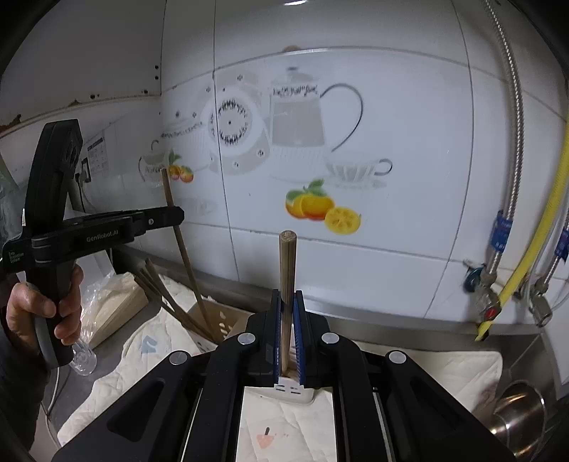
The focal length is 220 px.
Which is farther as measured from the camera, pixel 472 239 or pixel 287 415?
pixel 287 415

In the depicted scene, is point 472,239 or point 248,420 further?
point 248,420

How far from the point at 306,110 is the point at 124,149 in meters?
0.421

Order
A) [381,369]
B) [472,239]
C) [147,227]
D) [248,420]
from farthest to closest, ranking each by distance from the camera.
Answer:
[248,420] → [472,239] → [147,227] → [381,369]

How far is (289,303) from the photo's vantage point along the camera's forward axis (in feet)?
0.366

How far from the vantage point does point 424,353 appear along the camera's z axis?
0.272m

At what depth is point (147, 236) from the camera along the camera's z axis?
47.1 centimetres

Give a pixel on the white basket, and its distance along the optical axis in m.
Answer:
[213, 319], 0.322 m

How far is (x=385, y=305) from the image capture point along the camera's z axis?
30.1 centimetres

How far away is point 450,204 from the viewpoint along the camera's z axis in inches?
7.95

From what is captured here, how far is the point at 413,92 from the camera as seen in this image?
6.44 inches

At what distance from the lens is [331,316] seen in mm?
317

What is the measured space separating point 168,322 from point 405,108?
56.4 cm

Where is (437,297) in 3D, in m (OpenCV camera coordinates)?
(0.227, 0.083, 0.259)

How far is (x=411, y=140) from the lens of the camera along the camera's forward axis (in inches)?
7.52

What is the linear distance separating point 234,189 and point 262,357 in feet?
0.895

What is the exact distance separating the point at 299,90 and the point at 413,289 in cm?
30.2

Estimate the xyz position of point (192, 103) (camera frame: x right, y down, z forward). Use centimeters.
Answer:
(-13.9, -21.1, 26.4)
